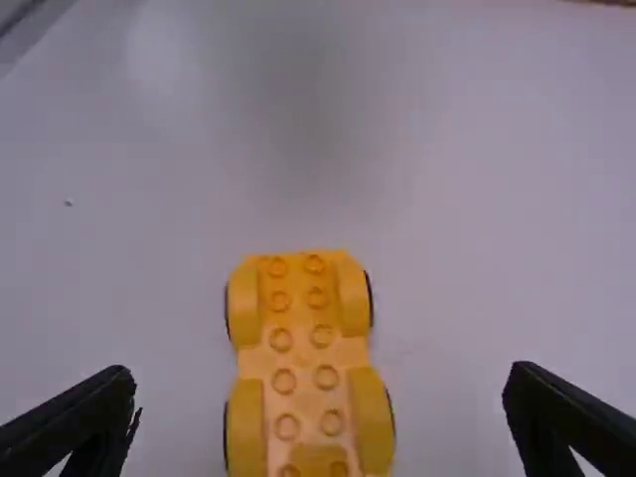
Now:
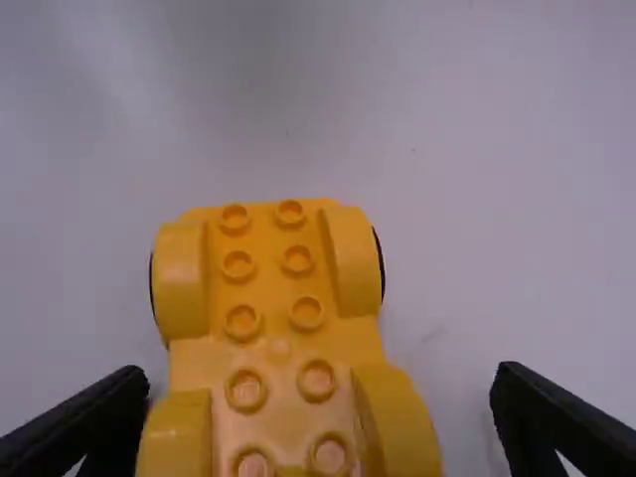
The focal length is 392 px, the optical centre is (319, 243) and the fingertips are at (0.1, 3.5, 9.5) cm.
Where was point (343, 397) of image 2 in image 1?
[341, 388]
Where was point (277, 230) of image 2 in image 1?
[304, 275]
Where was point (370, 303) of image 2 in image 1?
[361, 329]
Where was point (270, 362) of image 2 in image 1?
[298, 364]
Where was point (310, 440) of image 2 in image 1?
[321, 413]
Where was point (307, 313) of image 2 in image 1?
[322, 334]
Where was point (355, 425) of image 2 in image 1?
[348, 406]
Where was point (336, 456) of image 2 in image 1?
[335, 423]
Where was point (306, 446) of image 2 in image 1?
[319, 416]
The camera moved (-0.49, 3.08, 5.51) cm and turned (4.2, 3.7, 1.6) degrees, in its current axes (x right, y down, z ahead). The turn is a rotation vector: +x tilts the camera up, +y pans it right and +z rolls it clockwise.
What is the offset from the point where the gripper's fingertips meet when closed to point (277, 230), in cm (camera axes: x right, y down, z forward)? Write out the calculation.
Same point in image 1: (304, 275)
Lens distortion: small
With the camera's turn undone = (304, 275) rotated by (-4.2, -3.7, -1.6) degrees = (280, 305)
Shift in y = 305 − 230 = 75 px
Pixels from centre = 305 − 243 = 62 px
Depth = (focal length × move down − pixels from centre × move ahead) / shift = (392 × 3.08 − 62 × 5.51) / 75 = (1207.36 − 341.62) / 75 = 865.74 / 75 = 11.5 cm
Right of the camera = (x − centre x) × depth / focal length = (277 − 319) × 11.5 / 392 = -1.2 cm
Down from the camera = (y − centre y) × depth / focal length = (230 − 243) × 11.5 / 392 = -0.4 cm
From the fingertips = (right, down, depth) − fingertips = (-1.2, -0.4, 11.5) − (0.1, 3.5, 9.5) = (-1.3, -3.9, 2.0) cm
Between the fingers? no
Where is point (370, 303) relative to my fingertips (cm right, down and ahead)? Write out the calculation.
Same point in image 1: (361, 329)
Lens distortion: small
With the camera's turn undone = (361, 329) rotated by (-4.2, -3.7, -1.6) degrees = (339, 358)
Shift in y = 358 − 303 = 55 px
Pixels from centre = 358 − 243 = 115 px
Depth = (focal length × move down − pixels from centre × move ahead) / shift = (392 × 3.08 − 115 × 5.51) / 55 = (1207.36 − 633.65) / 55 = 573.71 / 55 = 10.4 cm
Right of the camera = (x − centre x) × depth / focal length = (370 − 319) × 10.4 / 392 = 1.4 cm
Down from the camera = (y − centre y) × depth / focal length = (303 − 243) × 10.4 / 392 = 1.6 cm
From the fingertips = (right, down, depth) − fingertips = (1.4, 1.6, 10.4) − (0.1, 3.5, 9.5) = (1.3, -1.9, 0.9) cm
Between the fingers? no
